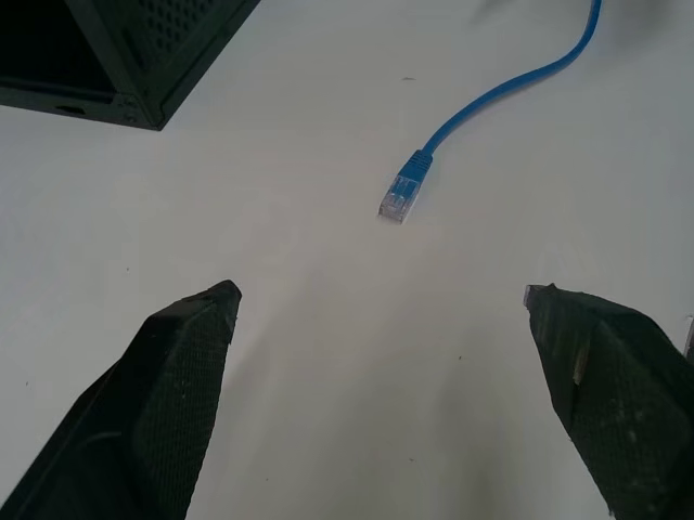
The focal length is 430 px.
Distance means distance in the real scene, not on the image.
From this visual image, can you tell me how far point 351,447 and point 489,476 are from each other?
0.141 ft

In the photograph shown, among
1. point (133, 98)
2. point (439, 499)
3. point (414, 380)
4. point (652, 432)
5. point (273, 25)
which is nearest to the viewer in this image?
point (652, 432)

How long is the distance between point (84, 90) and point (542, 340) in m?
0.25

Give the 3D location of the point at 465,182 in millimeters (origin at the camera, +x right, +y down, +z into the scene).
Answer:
(56, -37, 200)

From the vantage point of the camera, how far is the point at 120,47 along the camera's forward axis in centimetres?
19.9

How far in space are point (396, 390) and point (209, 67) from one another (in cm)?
22.6

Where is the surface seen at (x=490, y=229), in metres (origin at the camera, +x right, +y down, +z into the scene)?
(0.062, -0.014, 0.186)

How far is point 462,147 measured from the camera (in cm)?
21.1

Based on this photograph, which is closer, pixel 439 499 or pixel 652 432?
pixel 652 432

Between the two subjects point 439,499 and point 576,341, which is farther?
point 439,499

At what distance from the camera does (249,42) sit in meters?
0.28

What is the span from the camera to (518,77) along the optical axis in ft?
0.76

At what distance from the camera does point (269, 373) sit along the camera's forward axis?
15.5cm

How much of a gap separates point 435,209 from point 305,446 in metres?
0.11

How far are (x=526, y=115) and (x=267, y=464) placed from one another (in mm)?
202

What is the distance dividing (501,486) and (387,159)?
14.6 cm

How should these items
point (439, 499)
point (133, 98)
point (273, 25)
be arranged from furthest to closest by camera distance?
point (273, 25), point (133, 98), point (439, 499)

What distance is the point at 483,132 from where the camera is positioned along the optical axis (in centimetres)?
21.5

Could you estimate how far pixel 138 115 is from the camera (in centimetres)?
22.9

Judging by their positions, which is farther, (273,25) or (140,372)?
(273,25)

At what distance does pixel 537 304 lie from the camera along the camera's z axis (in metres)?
0.10

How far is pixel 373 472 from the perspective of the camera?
0.440 ft

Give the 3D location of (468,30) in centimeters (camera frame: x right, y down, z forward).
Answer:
(7.6, -14.4, 26.3)
